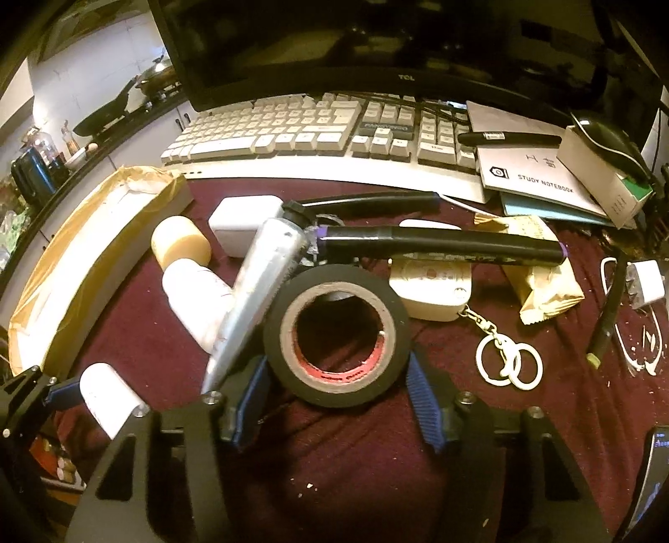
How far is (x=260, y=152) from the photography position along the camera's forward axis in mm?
230

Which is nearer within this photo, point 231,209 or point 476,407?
point 476,407

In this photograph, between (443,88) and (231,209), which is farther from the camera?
(443,88)

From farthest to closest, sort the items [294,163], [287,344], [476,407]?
[294,163] > [287,344] > [476,407]

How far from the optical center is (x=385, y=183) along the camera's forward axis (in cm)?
19.3

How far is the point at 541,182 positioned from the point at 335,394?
0.222m

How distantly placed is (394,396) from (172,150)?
14.90 inches

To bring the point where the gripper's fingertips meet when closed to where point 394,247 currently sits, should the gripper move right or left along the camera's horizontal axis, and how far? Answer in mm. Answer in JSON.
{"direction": "right", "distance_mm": 26}

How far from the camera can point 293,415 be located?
4.12 inches

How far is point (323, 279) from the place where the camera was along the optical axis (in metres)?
0.097

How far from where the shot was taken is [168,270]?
0.126m

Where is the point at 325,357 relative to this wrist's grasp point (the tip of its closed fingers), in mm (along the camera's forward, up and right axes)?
(-10, 1, -6)

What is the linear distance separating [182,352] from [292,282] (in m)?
0.089

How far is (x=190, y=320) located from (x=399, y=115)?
0.254m

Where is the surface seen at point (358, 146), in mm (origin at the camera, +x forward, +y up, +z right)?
(203, 120, 20)

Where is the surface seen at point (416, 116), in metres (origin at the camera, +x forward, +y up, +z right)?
(0.223, 0.177, 0.086)

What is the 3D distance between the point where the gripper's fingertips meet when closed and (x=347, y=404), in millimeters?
35

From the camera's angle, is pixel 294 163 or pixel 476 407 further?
pixel 294 163

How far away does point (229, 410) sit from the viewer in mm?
69

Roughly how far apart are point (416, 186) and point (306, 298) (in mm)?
144

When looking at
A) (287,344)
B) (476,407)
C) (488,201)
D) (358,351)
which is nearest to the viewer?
(476,407)

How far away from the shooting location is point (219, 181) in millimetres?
230

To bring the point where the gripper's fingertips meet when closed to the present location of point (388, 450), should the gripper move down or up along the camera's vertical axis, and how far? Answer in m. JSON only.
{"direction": "down", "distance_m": 0.036}

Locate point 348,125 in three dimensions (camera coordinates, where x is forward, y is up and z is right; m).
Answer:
(0.219, 0.155, 0.013)

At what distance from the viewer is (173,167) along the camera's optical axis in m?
0.267

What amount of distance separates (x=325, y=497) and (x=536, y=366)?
0.398 ft

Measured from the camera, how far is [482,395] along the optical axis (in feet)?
0.325
